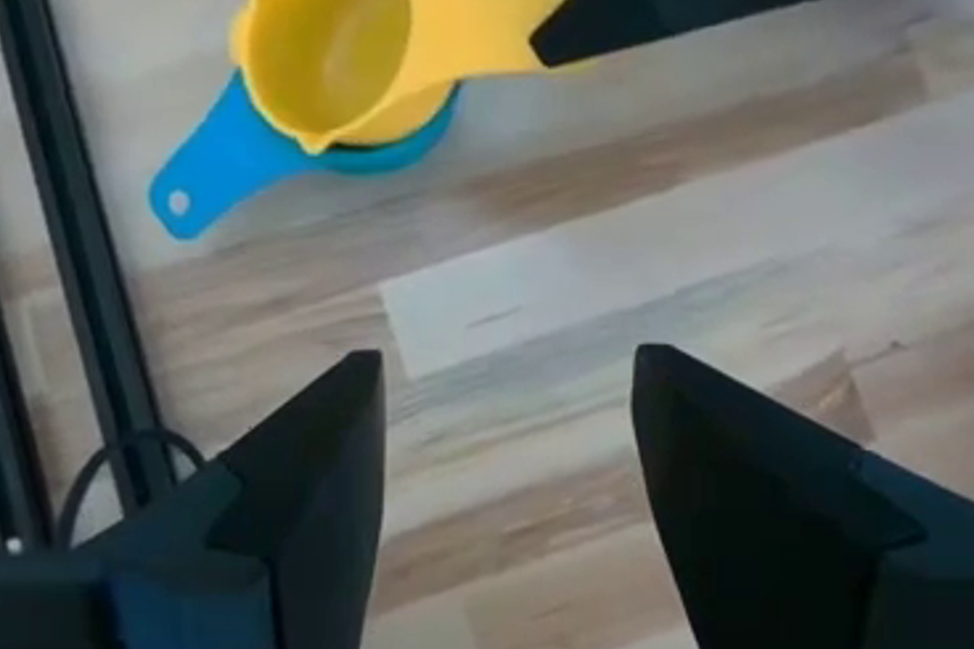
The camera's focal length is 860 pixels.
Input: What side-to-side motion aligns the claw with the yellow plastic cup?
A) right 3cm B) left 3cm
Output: B) left 3cm
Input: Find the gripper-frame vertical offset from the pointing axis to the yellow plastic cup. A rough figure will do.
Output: Up 2cm
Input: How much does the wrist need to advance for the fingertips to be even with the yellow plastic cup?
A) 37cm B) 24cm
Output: B) 24cm
